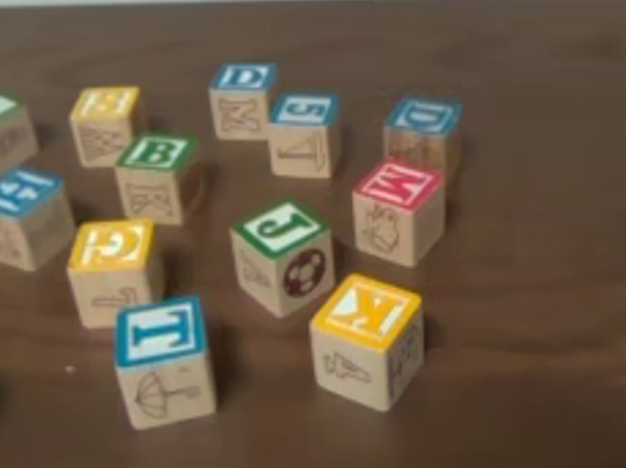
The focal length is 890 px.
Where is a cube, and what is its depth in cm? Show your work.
Position in the image: (364, 332)
Edge pixels: (346, 398), (387, 285)
Size in pixels = √((387 − 346)² + (398 − 285)²) = 120 px
Actual size ≈ 4.2 cm
Distance = focal length × actual size ÷ size in pixels = 890 × 4.2 ÷ 120 = 31.1 cm
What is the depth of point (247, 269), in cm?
35.7
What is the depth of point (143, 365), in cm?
29.3
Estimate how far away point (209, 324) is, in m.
0.35
